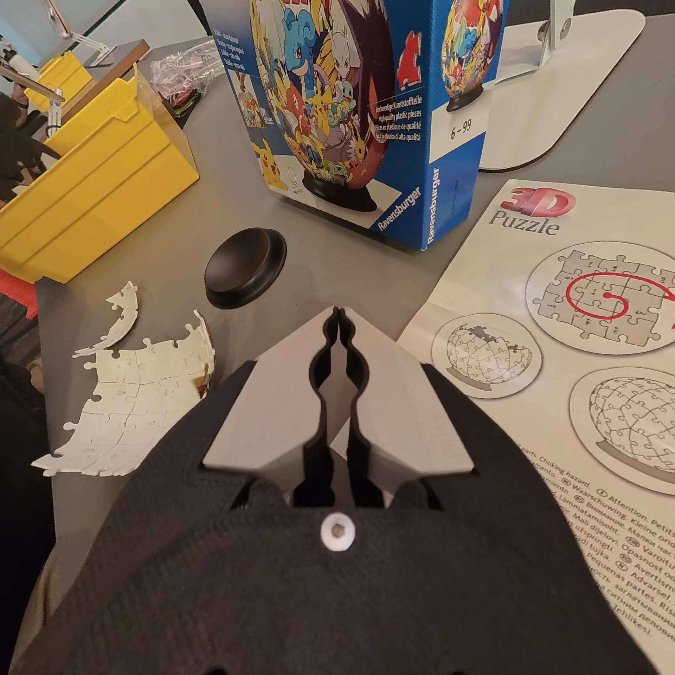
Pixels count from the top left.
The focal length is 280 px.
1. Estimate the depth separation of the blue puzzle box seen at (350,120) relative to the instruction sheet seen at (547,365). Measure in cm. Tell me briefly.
Roughly 2.5 centimeters farther from the camera.
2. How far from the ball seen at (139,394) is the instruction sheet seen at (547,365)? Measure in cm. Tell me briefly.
My estimate is 27.5 centimeters.
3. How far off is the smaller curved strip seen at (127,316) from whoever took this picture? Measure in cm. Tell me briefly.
30.8 centimeters or so.
